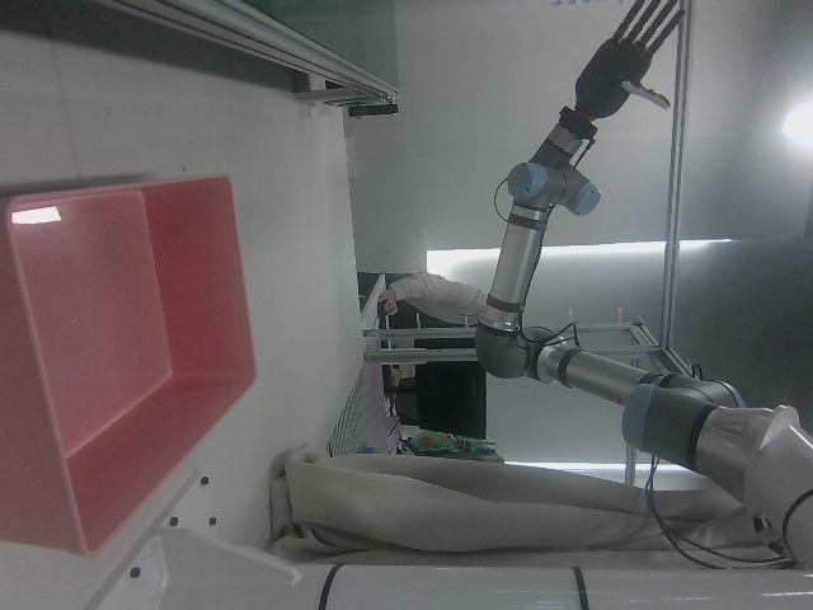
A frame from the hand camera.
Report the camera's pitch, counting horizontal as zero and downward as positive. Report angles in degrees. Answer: Around 7°
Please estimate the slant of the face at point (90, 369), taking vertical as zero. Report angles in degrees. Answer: Around 89°
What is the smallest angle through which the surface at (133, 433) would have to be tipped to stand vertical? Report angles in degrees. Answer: Around 3°
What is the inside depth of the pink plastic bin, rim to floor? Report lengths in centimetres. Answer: Around 9.6cm
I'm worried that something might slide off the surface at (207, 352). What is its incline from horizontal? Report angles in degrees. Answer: Around 89°
